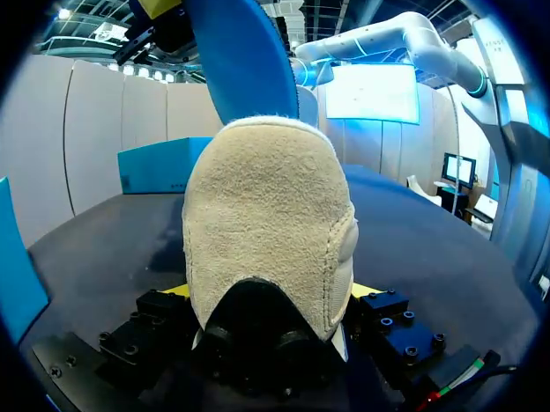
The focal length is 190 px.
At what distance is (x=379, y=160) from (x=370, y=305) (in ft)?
7.67

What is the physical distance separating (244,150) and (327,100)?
219.6cm

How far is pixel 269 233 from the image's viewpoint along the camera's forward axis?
6.8cm

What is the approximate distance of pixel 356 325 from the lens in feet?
0.25

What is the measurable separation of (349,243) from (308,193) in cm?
2.8

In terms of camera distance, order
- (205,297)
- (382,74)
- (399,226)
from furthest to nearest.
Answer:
(382,74)
(399,226)
(205,297)

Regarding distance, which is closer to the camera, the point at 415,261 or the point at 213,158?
the point at 213,158

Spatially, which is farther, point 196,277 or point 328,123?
point 328,123

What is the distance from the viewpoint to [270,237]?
2.68 inches

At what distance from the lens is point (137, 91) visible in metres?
1.37

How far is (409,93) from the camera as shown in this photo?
117.6 cm

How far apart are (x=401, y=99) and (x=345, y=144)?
94.1 centimetres

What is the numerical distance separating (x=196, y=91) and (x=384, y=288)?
2950mm

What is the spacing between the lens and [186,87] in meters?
2.05

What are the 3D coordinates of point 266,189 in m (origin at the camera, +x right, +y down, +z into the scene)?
(-0.003, -0.006, 0.069)

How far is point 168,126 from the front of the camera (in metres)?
2.14

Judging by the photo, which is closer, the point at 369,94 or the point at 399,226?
the point at 399,226

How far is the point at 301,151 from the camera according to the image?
69mm

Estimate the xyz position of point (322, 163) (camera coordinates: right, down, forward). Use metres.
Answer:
(0.019, -0.017, 0.071)

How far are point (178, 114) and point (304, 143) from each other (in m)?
2.79

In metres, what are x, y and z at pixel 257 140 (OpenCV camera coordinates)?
(-0.007, -0.025, 0.068)

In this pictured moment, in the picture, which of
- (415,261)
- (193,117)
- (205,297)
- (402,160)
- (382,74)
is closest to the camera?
(205,297)

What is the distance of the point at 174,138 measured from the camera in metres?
2.24
